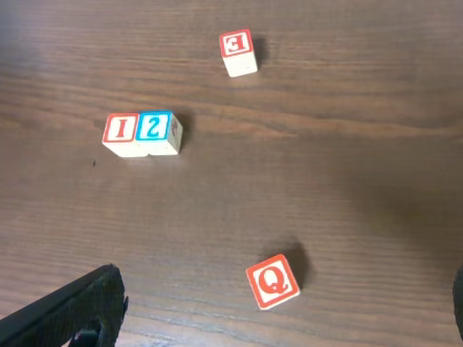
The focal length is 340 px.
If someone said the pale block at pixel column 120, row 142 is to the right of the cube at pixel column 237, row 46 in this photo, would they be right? No.
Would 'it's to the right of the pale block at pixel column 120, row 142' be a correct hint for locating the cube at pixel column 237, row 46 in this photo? Yes.
